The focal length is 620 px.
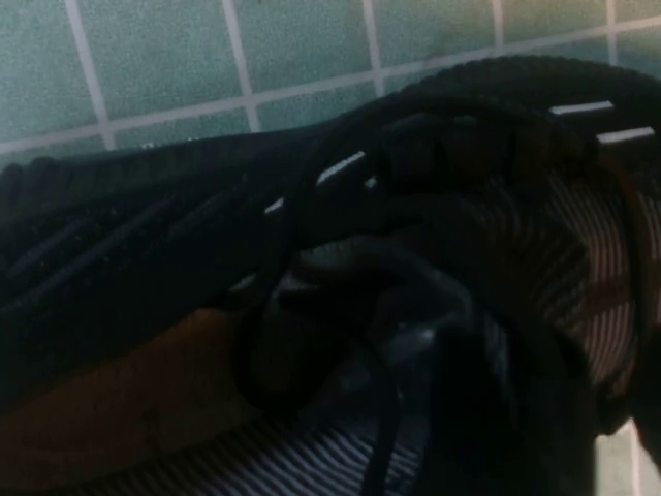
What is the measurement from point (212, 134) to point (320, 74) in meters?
0.037

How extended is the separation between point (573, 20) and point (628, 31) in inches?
0.85

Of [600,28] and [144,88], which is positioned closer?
[144,88]

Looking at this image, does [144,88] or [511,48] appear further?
[511,48]

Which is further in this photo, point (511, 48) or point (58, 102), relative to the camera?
point (511, 48)

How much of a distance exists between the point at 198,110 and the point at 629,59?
0.479ft

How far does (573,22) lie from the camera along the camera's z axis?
20.7 centimetres

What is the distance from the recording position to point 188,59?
0.178m

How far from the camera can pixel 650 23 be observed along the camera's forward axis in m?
0.214

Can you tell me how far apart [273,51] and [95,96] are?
0.052 meters

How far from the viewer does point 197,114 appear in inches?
7.17

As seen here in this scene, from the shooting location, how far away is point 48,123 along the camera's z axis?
172 millimetres

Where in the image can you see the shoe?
(155, 279)

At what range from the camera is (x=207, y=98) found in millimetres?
182

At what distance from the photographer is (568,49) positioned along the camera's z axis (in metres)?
0.209

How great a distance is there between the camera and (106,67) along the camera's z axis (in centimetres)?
17.4

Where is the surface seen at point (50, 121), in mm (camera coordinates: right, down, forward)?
(-76, -38, 173)

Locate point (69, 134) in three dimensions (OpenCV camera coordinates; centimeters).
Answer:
(-7.1, -3.5, 17.4)
